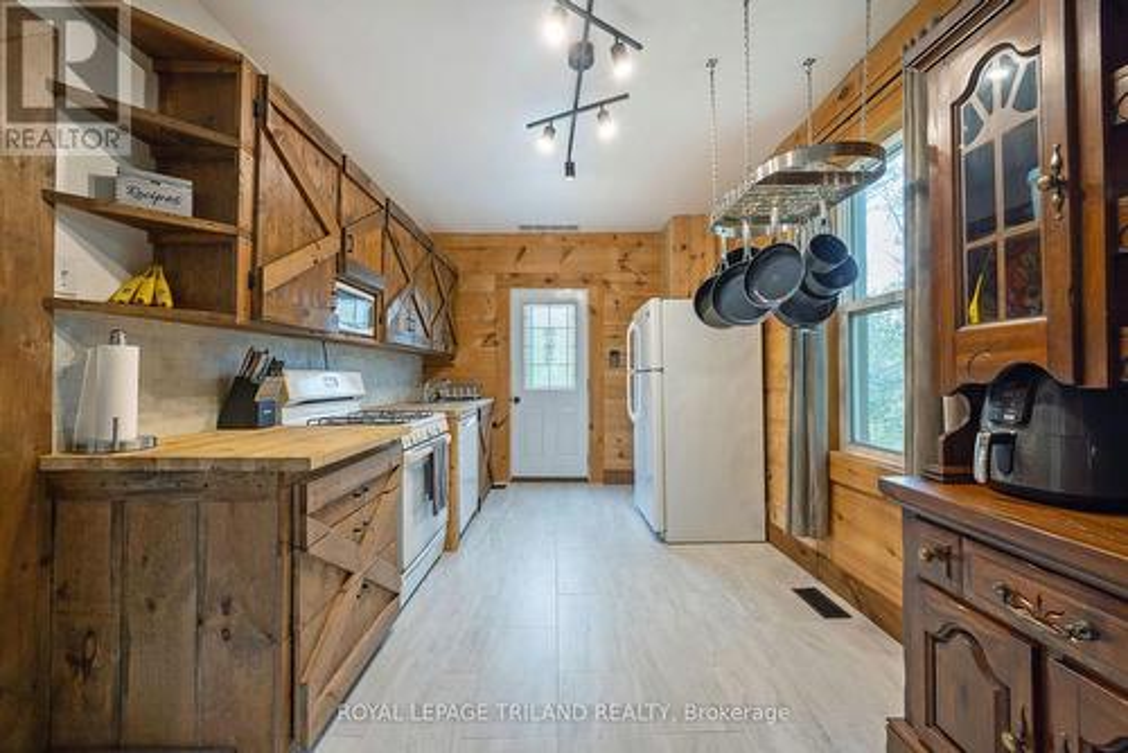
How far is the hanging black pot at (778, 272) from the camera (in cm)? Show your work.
Edge pixels: (773, 243), (773, 309)
Actual size ≈ 31.5 cm
Size in the image = 309 - 243 = 66 px
Focal length ≈ 510 px
Depth = focal length * actual size / size in the image = 510 * 31.5 / 66 = 243.4 cm
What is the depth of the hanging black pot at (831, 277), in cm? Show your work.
Edge pixels: (805, 291), (858, 267)
Actual size ≈ 27.0 cm
Size in the image = sqrt((858 - 805)^2 + (291 - 267)^2) = 58 px
Depth = focal length * actual size / size in the image = 510 * 27.0 / 58 = 237.4 cm
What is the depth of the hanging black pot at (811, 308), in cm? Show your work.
Edge pixels: (777, 308), (836, 308)
Actual size ≈ 29.5 cm
Size in the image = 836 - 777 = 59 px
Depth = focal length * actual size / size in the image = 510 * 29.5 / 59 = 255.0 cm
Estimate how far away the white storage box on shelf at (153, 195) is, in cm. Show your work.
Edge pixels: (113, 183), (193, 199)
Actual size ≈ 26.4 cm
Size in the image = sqrt((193 - 113)^2 + (199 - 183)^2) = 82 px
Depth = focal length * actual size / size in the image = 510 * 26.4 / 82 = 164.2 cm
